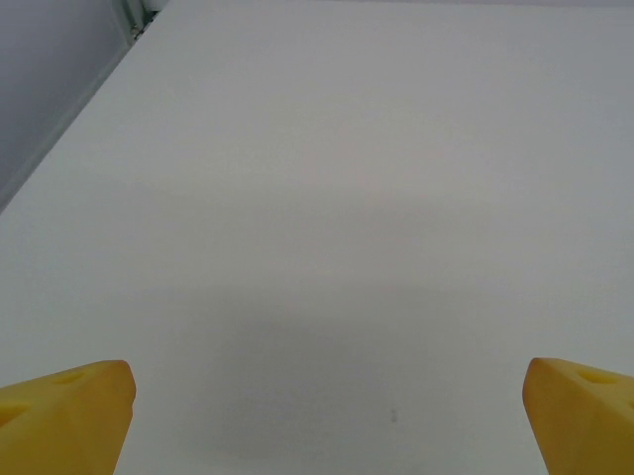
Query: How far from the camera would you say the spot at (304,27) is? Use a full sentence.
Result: The range from the camera to the spot at (304,27) is 0.427 m.
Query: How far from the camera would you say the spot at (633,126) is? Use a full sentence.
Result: The range from the camera to the spot at (633,126) is 0.312 m.
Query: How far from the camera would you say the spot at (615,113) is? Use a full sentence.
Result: The range from the camera to the spot at (615,113) is 0.323 m.
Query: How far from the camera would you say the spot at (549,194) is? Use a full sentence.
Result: The range from the camera to the spot at (549,194) is 0.270 m.
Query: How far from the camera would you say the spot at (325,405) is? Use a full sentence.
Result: The range from the camera to the spot at (325,405) is 0.190 m.
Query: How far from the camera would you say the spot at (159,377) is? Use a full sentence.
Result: The range from the camera to the spot at (159,377) is 0.200 m.
